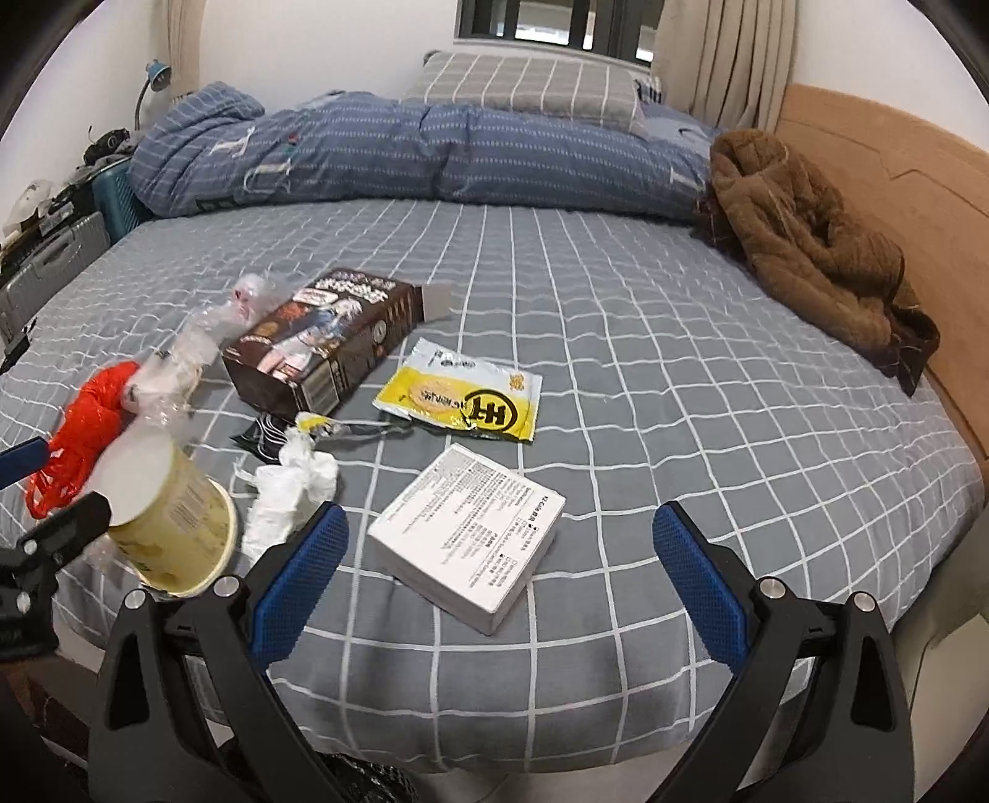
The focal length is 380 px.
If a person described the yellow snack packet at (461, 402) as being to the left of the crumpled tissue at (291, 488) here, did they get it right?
No.
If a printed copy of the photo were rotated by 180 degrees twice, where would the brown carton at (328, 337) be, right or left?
Left.
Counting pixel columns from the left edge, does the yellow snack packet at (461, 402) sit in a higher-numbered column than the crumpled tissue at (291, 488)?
Yes.
